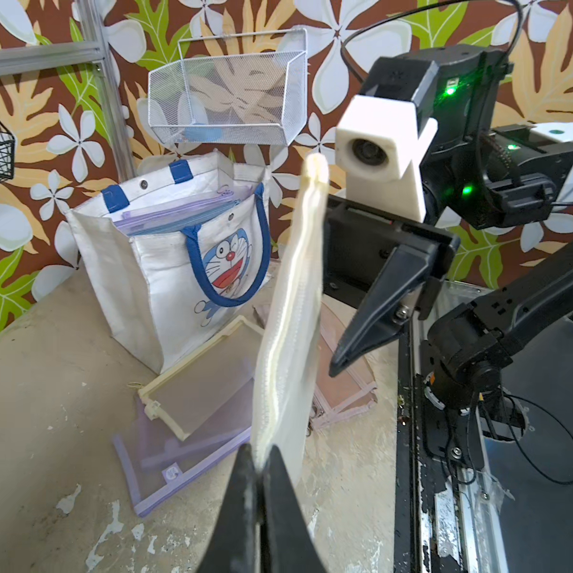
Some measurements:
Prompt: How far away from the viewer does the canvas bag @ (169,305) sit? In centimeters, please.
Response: That's 47.1 centimeters.

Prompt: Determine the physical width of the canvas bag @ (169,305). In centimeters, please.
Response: Probably around 29.9 centimeters.

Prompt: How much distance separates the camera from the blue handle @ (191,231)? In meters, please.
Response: The camera is 0.412 meters from the blue handle @ (191,231).

